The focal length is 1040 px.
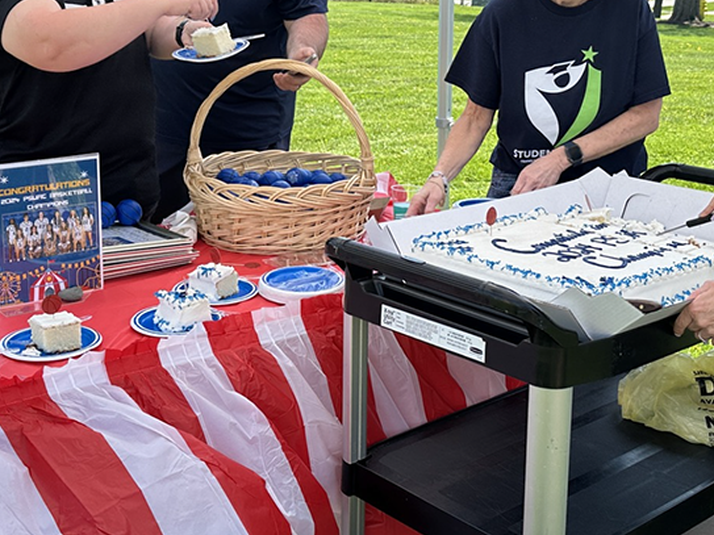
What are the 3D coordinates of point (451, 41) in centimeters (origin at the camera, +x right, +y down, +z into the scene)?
(40, -96, 434)

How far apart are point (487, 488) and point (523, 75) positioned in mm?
1125

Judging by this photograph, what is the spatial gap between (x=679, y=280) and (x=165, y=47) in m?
1.34

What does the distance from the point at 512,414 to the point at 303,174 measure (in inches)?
27.5

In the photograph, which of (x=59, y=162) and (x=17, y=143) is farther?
(x=17, y=143)

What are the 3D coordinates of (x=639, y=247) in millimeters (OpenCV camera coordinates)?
(550, -38, 1981)

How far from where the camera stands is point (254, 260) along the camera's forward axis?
2.25 meters

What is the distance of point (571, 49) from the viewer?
254 cm

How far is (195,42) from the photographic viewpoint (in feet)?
7.24

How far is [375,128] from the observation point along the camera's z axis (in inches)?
359

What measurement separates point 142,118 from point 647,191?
1.15 meters

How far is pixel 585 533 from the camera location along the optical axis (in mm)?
1744

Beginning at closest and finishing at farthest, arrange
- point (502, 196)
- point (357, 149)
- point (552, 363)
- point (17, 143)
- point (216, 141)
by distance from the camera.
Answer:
point (552, 363)
point (17, 143)
point (502, 196)
point (216, 141)
point (357, 149)

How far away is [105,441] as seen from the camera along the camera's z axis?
1692 millimetres

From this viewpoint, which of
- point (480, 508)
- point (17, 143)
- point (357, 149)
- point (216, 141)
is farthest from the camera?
point (357, 149)

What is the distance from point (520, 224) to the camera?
2148 millimetres

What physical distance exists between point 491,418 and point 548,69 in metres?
0.91

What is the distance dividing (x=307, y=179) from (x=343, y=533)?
2.50ft

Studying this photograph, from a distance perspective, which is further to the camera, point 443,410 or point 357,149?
point 357,149

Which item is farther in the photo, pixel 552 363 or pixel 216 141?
pixel 216 141

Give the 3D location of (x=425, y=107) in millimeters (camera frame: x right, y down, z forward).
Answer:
(680, -1594, 10208)

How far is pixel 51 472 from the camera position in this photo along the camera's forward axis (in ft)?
5.48

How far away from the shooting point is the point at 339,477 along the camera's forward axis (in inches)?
79.7
